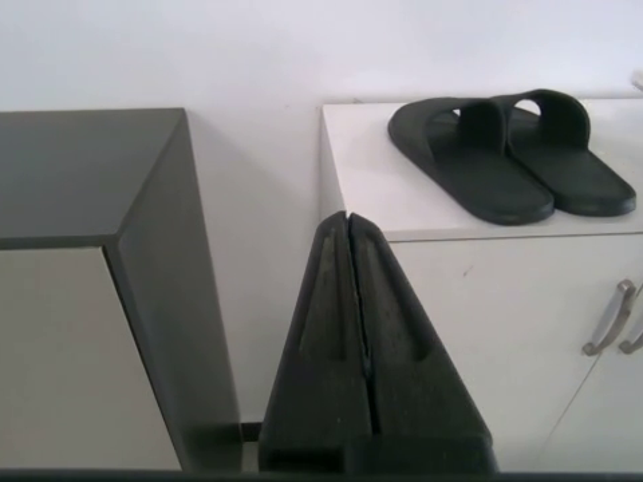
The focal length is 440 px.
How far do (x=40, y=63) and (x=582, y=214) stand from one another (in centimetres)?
55.8

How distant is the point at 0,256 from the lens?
0.966ft

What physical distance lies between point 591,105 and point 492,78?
0.127 m

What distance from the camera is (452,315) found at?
1.217ft

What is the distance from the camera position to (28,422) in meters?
0.423

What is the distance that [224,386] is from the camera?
72.9 centimetres

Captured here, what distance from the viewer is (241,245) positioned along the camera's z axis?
0.655 metres

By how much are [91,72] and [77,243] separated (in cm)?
28.6

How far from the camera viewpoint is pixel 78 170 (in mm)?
371

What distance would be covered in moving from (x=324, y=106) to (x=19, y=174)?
33.1 cm

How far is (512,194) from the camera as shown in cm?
33.5

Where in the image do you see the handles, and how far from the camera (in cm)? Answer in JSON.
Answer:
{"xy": [624, 312], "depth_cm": 38.0}

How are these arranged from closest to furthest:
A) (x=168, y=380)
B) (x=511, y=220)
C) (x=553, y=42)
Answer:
(x=511, y=220) < (x=168, y=380) < (x=553, y=42)

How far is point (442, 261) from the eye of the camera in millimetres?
332

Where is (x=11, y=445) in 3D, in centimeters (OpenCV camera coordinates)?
(-33.5, 22.0, 44.8)

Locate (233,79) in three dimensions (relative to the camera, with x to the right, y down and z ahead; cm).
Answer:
(-10.5, -18.9, 50.6)

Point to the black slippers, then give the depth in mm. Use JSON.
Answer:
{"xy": [515, 154], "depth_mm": 391}

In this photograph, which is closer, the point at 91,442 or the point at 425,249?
the point at 425,249

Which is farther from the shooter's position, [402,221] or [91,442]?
[91,442]
